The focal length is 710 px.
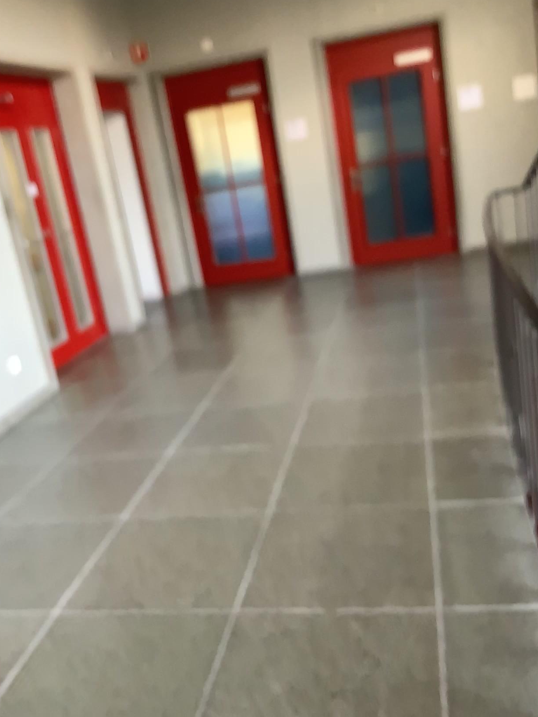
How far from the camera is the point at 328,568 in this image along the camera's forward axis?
2656 mm

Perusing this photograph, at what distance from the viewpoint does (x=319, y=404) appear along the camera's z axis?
421 centimetres

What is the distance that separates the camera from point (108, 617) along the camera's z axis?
8.39 ft

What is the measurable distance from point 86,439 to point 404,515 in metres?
2.14

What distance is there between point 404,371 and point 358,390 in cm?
40

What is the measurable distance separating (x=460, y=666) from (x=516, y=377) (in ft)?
3.71

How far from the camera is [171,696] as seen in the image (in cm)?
215

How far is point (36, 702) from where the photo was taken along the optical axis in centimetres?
221

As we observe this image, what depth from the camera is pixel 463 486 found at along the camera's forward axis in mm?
3063

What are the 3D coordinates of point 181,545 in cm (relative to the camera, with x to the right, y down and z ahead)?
(-36, 77, 296)

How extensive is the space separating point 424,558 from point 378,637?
44cm

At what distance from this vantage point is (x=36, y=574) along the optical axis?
9.51 ft

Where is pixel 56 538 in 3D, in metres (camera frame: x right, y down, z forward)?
(-0.94, 0.80, 3.16)

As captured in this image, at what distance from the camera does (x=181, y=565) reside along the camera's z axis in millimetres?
2820

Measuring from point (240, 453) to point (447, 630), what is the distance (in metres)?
1.69

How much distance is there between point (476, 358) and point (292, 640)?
2751mm

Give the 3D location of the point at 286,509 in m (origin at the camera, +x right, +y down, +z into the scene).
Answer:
(0.07, 0.65, 3.12)

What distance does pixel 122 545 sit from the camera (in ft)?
9.93
